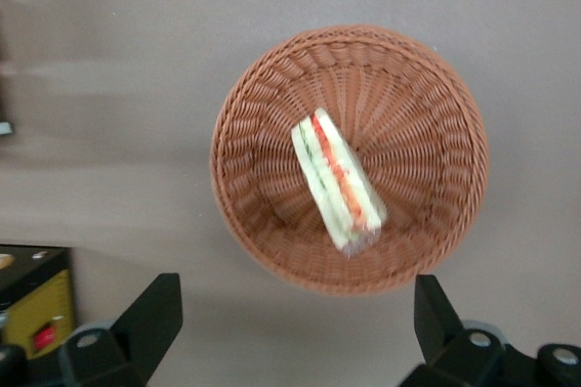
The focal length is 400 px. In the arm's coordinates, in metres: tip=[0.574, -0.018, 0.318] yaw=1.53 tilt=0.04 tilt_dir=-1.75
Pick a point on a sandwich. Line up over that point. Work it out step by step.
Sandwich: pixel (336, 180)
Where the gripper would land: (325, 167)
Gap right in the picture ≈ 0.011 m
Gap up in the picture ≈ -0.011 m
Picture right, in the arm's axes = (cos(yaw), sin(yaw)) = (cos(1.53), sin(1.53)) = (0.041, 0.999)
Picture up, in the arm's axes = (-sin(yaw), cos(yaw)) = (-0.999, 0.041)
Move = gap right × picture right + gap up × picture up = 0.011 × (0.041, 0.999) + (-0.011) × (-0.999, 0.041) = (0.011, 0.011) m
Goal = tip + move = (0.574, -0.018) + (0.011, 0.011) = (0.585, -0.007) m
Distance to move = √(0.011² + 0.011²) = 0.016 m
Lined up before the move (within 0.02 m)? 0.016 < 0.02, so yes
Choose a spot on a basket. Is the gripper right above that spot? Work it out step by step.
Basket: pixel (430, 97)
Where the gripper would land: (325, 167)
Gap right in the picture ≈ 0.113 m
Gap up in the picture ≈ 0.067 m
Picture right, in the arm's axes = (cos(yaw), sin(yaw)) = (cos(1.53), sin(1.53)) = (0.041, 0.999)
Picture up, in the arm's axes = (-sin(yaw), cos(yaw)) = (-0.999, 0.041)
Move = gap right × picture right + gap up × picture up = 0.113 × (0.041, 0.999) + 0.067 × (-0.999, 0.041) = (-0.062, 0.116) m
Goal = tip + move = (0.574, -0.018) + (-0.062, 0.116) = (0.512, 0.098) m
Distance to move = √((-0.062)² + 0.116²) = 0.132 m
Lined up (within 0.02 m)? 0.132 ≥ 0.02, so no
